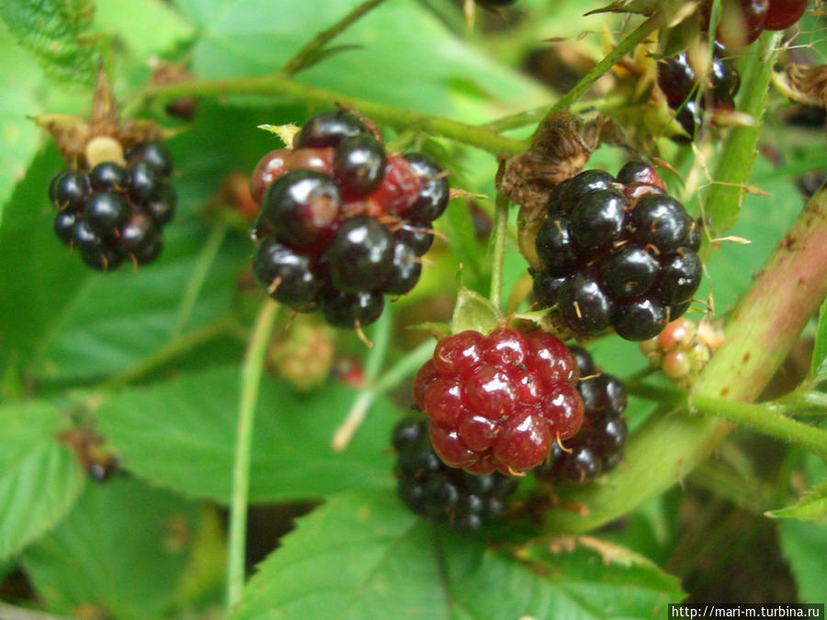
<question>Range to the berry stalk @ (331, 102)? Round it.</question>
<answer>4 in.</answer>
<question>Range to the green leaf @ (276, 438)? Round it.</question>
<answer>5 in.</answer>
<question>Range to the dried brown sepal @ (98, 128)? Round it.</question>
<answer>4 in.</answer>
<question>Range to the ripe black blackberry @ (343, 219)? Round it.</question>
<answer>3 in.</answer>
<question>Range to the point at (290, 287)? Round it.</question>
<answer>3 in.</answer>
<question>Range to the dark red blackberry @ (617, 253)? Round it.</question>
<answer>3 in.</answer>
